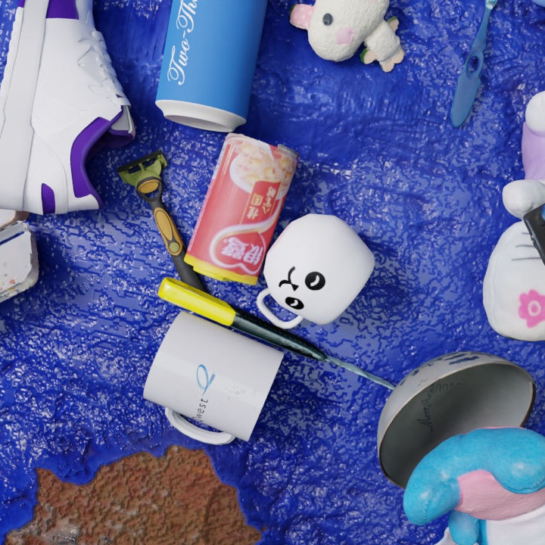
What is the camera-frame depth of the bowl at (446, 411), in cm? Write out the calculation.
Opposite edges: (377, 456), (530, 375)
Physical size across the line of sight ≈ 15.0 cm
Apparent size = sqrt((530 - 377)^2 + (456 - 375)^2) = 173 px
Focal length ≈ 690 px
Distance from the camera = focal length * physical size / apparent size = 690 * 15.0 / 173 = 59.8 cm
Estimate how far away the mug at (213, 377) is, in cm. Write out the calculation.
Opposite edges: (153, 359), (263, 405)
Physical size across the line of sight ≈ 10.6 cm
Apparent size = sqrt((263 - 153)^2 + (405 - 359)^2) = 119 px
Distance from the camera = focal length * physical size / apparent size = 690 * 10.6 / 119 = 61.5 cm
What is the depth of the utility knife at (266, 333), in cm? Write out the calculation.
Opposite edges: (160, 285), (393, 388)
Physical size across the line of sight ≈ 22.9 cm
Apparent size = sqrt((393 - 160)^2 + (388 - 285)^2) = 255 px
Distance from the camera = focal length * physical size / apparent size = 690 * 22.9 / 255 = 62.0 cm
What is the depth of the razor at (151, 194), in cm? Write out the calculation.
Opposite edges: (138, 158), (204, 290)
Physical size across the line of sight ≈ 13.5 cm
Apparent size = sqrt((204 - 138)^2 + (290 - 158)^2) = 148 px
Distance from the camera = focal length * physical size / apparent size = 690 * 13.5 / 148 = 62.9 cm
